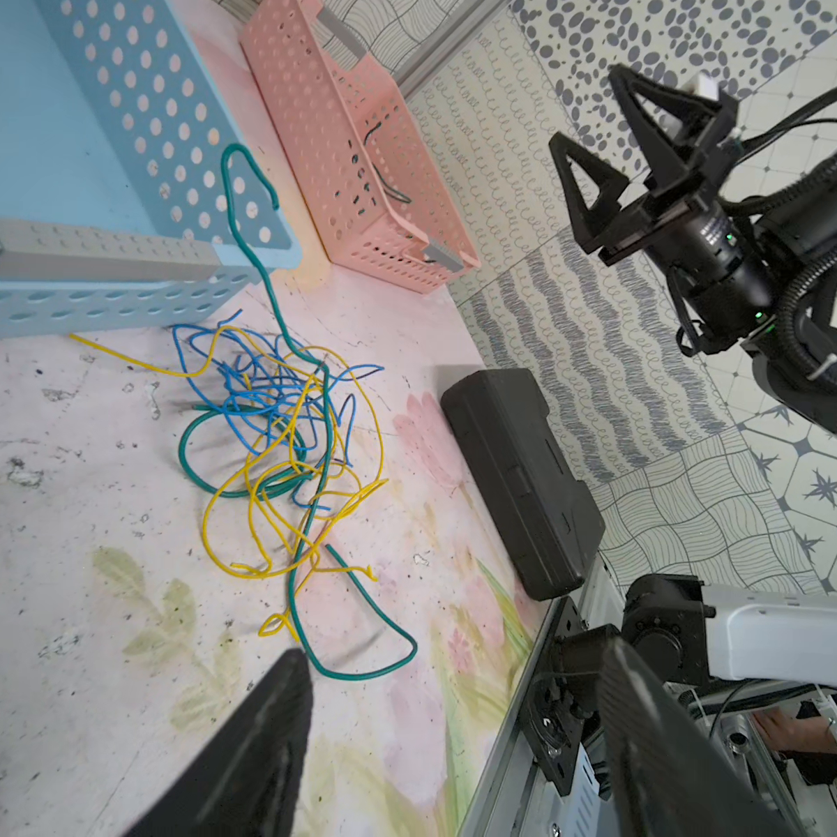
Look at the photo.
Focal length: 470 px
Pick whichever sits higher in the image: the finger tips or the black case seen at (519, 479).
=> The black case seen at (519, 479).
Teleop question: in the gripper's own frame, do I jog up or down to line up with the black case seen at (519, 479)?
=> Down.
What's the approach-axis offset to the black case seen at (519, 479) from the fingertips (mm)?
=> About 334 mm.
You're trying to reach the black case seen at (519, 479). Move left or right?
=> Right.
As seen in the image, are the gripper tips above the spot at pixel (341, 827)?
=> Yes.
